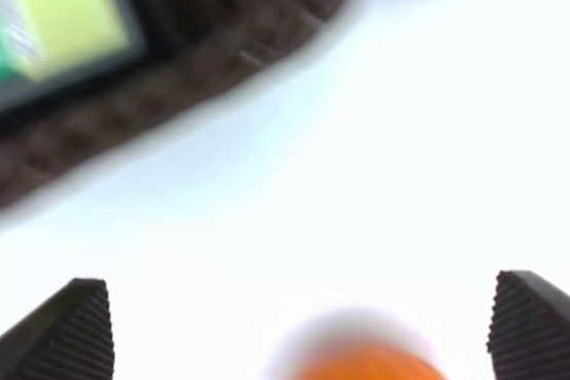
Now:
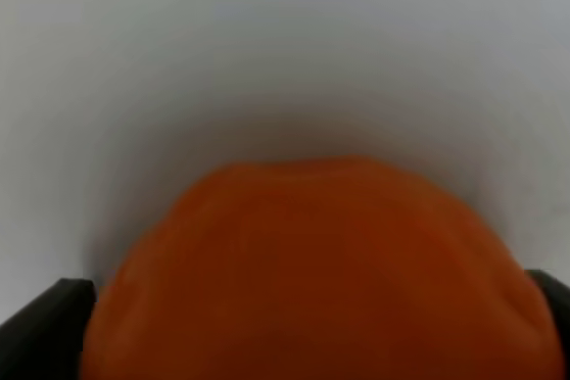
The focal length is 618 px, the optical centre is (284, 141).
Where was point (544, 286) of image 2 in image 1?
on the gripper
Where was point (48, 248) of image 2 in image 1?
out of view
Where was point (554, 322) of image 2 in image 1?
on the gripper
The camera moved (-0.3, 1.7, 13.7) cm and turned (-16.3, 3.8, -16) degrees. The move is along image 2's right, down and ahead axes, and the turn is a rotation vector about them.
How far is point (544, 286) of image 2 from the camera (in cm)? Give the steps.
Same point in image 1: it moves with the camera, so can't triangulate
Depth by eye: about 11.0 cm
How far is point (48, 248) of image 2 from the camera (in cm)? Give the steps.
Same point in image 1: out of view, so can't triangulate
Depth by eye: about 11.8 cm
